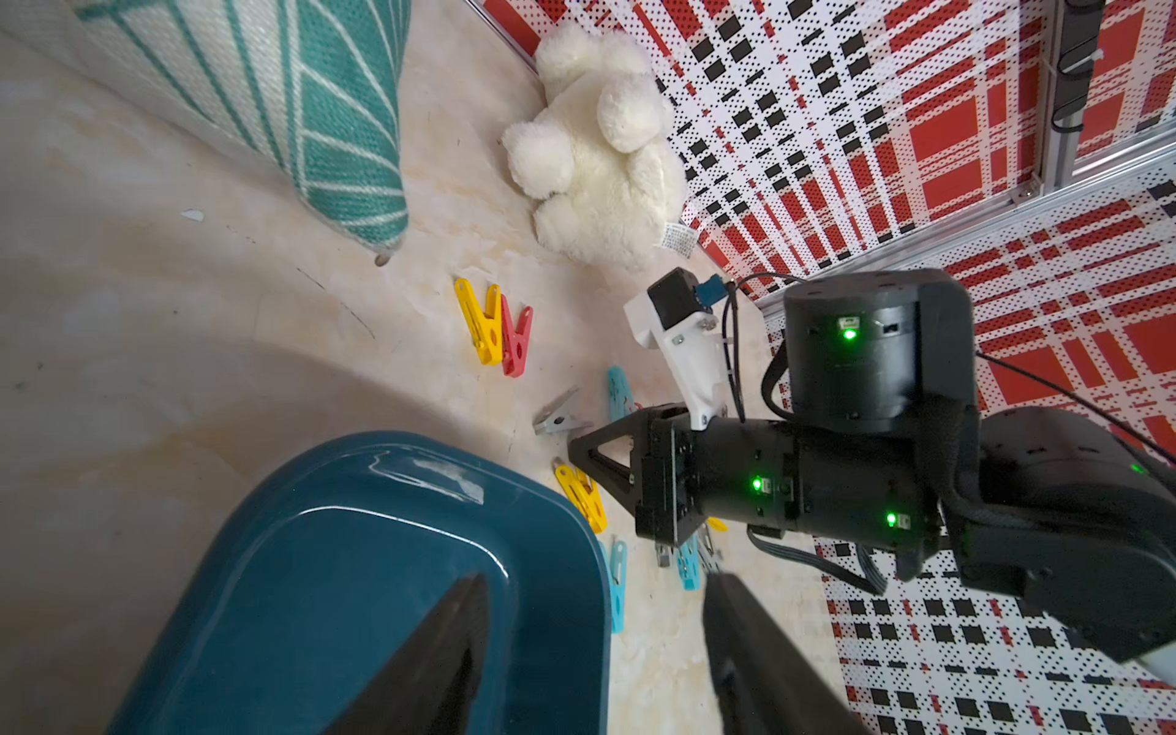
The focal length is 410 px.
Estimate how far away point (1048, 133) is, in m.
0.546
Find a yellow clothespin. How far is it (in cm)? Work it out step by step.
Location: (585, 491)
Edges: (561, 465), (607, 525)
Apparent size = √((607 - 561)² + (525 - 465)²) = 76 px
Real size ≈ 5.6 cm
Depth = focal length × real size / apparent size = 410 × 5.6 / 76 = 30.2 cm
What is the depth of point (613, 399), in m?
0.366
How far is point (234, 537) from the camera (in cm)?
11.0
